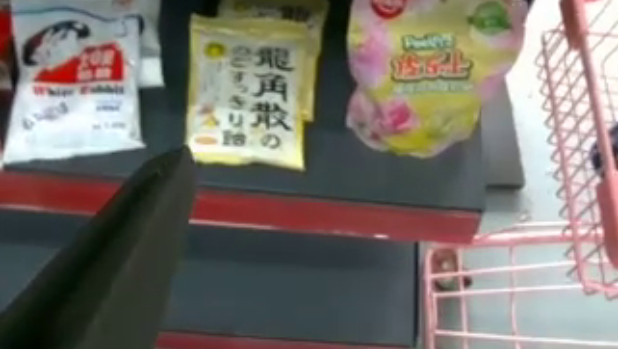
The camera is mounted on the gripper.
**Question:** Depth reading at the spot at x=482, y=301?
**Answer:** 44.7 in

**Question:** Depth reading at the spot at x=47, y=35?
**Answer:** 27.6 in

**Question:** Depth reading at the spot at x=101, y=89?
**Answer:** 27.1 in

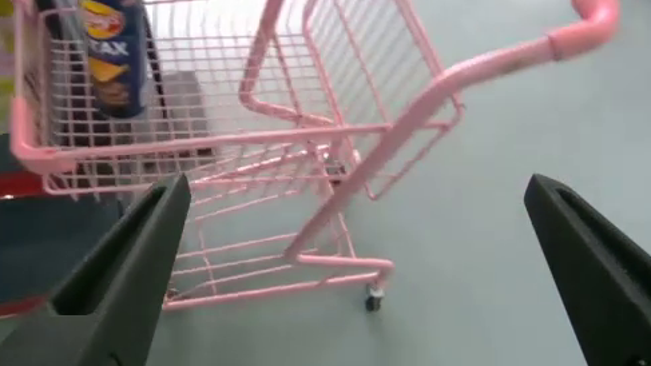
**Question:** Depth reading at the spot at x=3, y=40?
**Answer:** 22.0 in

**Question:** Depth reading at the spot at x=38, y=223?
**Answer:** 38.1 in

**Question:** Depth reading at the spot at x=499, y=225?
**Answer:** 52.0 in

